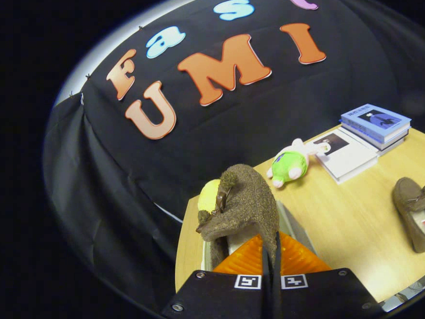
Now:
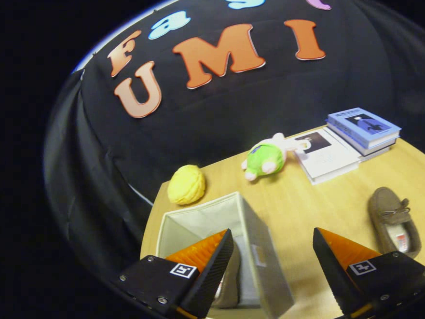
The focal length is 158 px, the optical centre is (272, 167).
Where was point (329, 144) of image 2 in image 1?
[347, 143]
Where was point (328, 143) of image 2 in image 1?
[346, 142]
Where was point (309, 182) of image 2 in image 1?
[334, 182]
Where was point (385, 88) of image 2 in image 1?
[387, 80]
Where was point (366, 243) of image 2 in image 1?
[395, 232]
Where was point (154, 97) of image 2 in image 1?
[169, 117]
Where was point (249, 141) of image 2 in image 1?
[269, 149]
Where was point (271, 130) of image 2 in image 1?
[288, 136]
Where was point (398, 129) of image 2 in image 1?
[408, 120]
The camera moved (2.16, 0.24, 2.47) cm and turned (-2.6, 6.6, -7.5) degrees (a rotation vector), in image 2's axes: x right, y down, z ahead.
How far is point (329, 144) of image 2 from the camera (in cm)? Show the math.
Same point in image 1: (347, 143)
Lens distortion: too large to triangulate
Estimated depth ≈ 53.4 cm
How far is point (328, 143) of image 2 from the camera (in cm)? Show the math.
Same point in image 1: (346, 142)
Lens distortion: too large to triangulate
Estimated depth ≈ 53.8 cm
